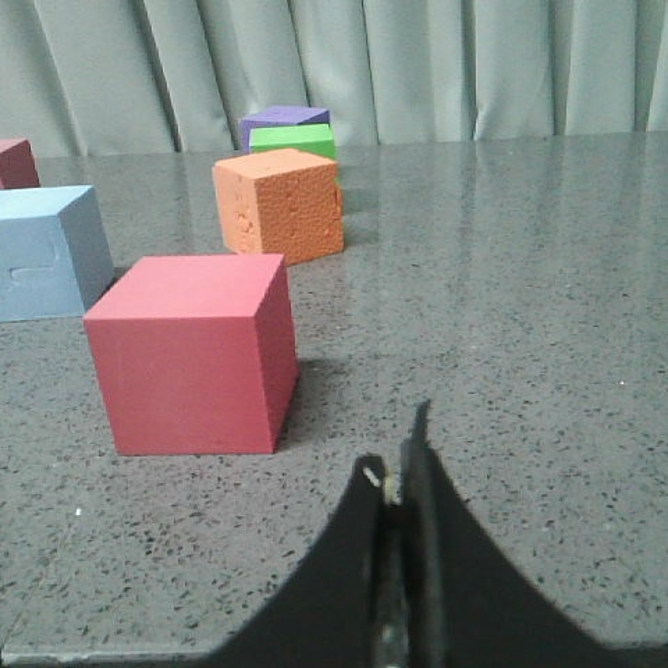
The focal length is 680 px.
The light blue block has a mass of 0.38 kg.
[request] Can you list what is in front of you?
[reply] I can see several coloured blocks on a speckled tabletop, a pale curtain behind them, and the dark tips of my gripper.
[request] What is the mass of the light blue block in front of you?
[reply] 0.38 kg
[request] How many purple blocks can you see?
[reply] I can see one purple block.
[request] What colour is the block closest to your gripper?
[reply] The closest block is pinkish red.
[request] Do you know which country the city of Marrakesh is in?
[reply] Marrakesh is in Morocco.
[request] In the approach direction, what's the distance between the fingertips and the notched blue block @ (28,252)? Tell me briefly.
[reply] Close to 10.3 inches.
